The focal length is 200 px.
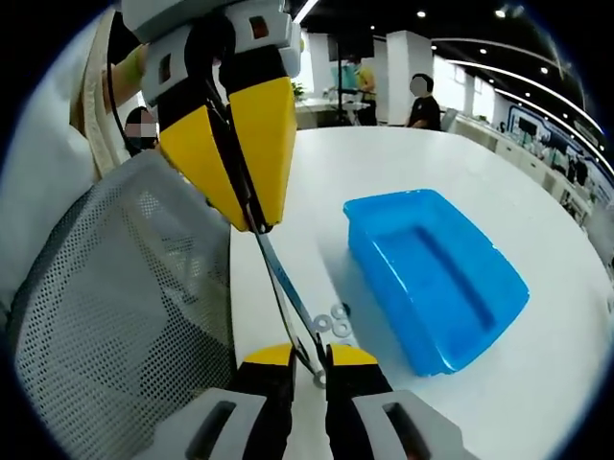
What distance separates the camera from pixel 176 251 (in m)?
0.180

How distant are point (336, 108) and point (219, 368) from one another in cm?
217.8

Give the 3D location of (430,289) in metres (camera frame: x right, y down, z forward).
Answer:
(0.115, 0.043, 0.166)

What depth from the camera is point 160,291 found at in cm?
15.0

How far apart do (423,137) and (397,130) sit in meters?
0.110

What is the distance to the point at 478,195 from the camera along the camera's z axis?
29.7 cm

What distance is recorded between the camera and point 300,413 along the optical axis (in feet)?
0.344

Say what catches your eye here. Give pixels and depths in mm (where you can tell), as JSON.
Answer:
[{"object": "thin silver metal tweezers", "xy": [286, 287]}, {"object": "open blue plastic container", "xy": [432, 278], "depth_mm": 175}]

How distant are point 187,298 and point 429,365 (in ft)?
0.699

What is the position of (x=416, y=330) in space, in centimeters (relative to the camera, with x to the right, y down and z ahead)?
(6.8, 5.5, 10.9)

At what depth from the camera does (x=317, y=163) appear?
0.400 metres

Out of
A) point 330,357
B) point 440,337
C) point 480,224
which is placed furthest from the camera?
point 480,224

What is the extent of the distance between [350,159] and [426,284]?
329 millimetres

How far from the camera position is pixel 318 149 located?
0.477m

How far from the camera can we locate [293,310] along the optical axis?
168mm

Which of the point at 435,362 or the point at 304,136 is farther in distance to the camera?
the point at 304,136

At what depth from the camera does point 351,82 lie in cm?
129.4

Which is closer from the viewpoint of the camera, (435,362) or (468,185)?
(435,362)
